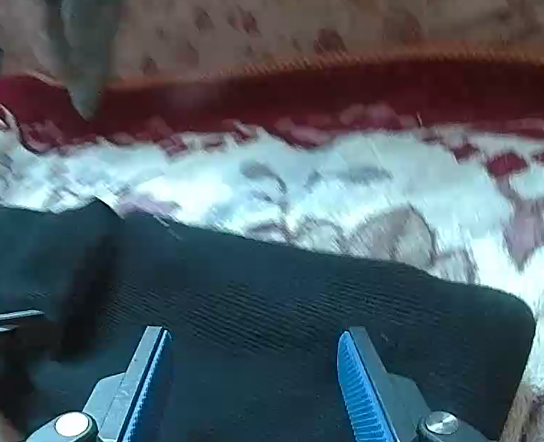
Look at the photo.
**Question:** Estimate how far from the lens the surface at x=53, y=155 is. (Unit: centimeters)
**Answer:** 60.5

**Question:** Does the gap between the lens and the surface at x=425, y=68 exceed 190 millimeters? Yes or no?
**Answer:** Yes.

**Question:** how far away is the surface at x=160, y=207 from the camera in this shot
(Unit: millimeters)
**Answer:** 324

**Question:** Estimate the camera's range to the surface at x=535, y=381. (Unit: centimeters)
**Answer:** 13.2

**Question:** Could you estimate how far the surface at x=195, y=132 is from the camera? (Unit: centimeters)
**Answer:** 43.7

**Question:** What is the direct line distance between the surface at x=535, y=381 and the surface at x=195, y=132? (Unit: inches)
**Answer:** 15.0

